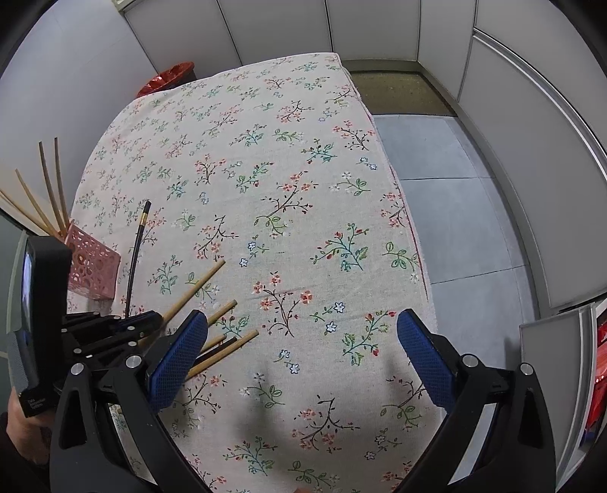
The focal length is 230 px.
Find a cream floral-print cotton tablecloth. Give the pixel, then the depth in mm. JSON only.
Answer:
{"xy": [288, 212], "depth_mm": 233}

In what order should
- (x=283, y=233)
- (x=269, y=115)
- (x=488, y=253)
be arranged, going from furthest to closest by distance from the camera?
(x=488, y=253) → (x=269, y=115) → (x=283, y=233)

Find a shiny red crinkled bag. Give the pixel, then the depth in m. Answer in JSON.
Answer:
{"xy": [167, 78], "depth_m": 0.661}

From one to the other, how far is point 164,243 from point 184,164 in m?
0.130

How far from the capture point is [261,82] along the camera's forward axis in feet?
1.154

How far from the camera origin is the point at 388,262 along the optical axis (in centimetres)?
19.3

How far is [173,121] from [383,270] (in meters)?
0.458

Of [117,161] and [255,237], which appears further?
[117,161]

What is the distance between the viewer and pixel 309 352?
0.177m

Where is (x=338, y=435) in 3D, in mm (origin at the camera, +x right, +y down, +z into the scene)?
(28, 152, 143)

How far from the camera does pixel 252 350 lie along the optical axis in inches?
7.31

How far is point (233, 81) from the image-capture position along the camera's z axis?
1.230ft

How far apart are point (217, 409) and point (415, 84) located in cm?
121.0

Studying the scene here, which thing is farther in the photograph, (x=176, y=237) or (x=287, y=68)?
(x=287, y=68)

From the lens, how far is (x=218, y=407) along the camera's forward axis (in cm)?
16.7

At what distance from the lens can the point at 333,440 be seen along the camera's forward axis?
0.464ft

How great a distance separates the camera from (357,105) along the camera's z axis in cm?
28.6

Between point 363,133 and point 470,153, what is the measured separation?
609 millimetres

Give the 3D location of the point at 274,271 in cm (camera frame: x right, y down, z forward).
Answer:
(-2.7, 2.1, 21.1)
